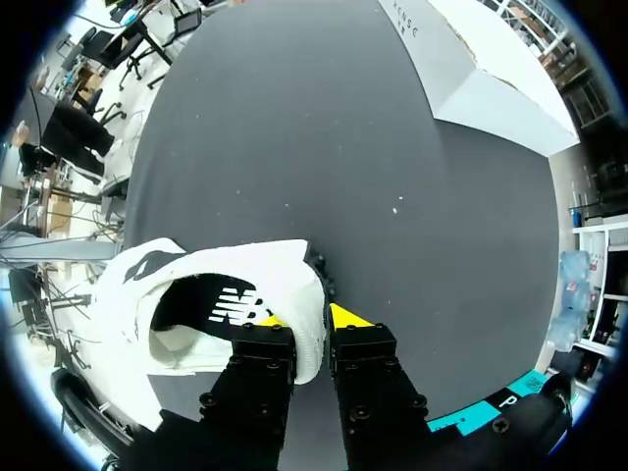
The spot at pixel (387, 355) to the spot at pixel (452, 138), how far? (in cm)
Around 23.5 centimeters.
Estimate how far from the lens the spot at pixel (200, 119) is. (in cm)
Around 20.3 centimeters.
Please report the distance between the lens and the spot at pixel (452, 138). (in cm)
Around 18.6 centimeters.
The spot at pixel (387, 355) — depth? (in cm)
Around 7.1 centimeters.
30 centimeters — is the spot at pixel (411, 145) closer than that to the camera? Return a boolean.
True
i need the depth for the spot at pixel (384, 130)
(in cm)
Around 19.0 centimeters.
